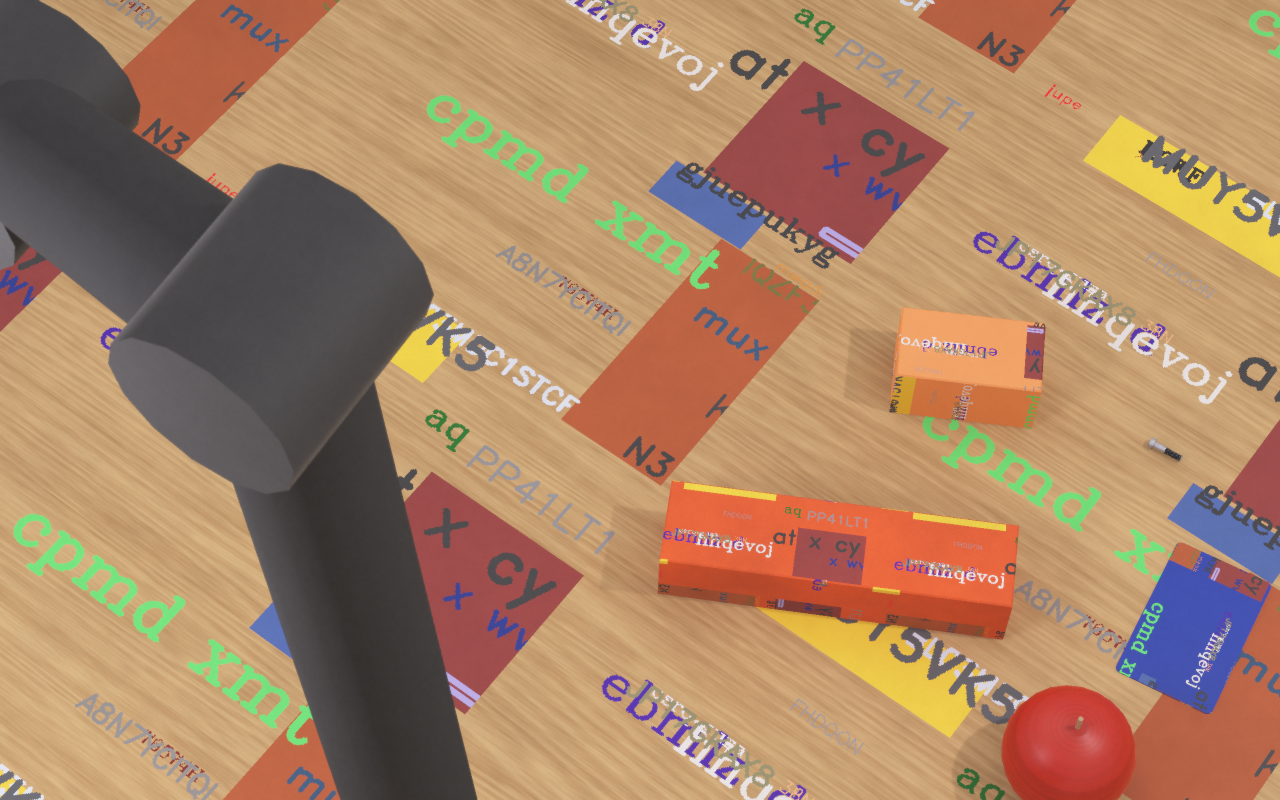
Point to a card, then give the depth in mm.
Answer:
(1193, 628), 1498 mm

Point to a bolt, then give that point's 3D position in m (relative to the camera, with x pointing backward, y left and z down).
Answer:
(1163, 449), at (-1.548, -0.283, 0.027)

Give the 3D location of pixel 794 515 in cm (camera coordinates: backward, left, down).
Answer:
(-148.4, -8.0, 6.0)

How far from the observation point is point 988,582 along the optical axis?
1.466 meters

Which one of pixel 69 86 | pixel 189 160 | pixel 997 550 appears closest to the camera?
pixel 69 86

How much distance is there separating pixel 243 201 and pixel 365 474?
9.5cm

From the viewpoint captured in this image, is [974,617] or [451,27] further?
[451,27]

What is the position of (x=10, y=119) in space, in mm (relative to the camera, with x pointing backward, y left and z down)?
(-922, 202, -90)

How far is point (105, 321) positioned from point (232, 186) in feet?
0.364

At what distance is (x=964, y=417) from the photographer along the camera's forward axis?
61.27 inches

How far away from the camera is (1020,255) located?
161.5cm

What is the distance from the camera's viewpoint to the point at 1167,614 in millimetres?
1502

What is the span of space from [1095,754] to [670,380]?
32.4 cm

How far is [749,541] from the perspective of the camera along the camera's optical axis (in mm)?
1476

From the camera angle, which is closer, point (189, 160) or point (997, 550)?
point (997, 550)

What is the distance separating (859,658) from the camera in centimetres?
148.7

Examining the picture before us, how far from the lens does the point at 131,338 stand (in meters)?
0.782

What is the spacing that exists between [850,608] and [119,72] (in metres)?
0.632

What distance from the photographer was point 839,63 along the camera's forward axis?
5.515 ft
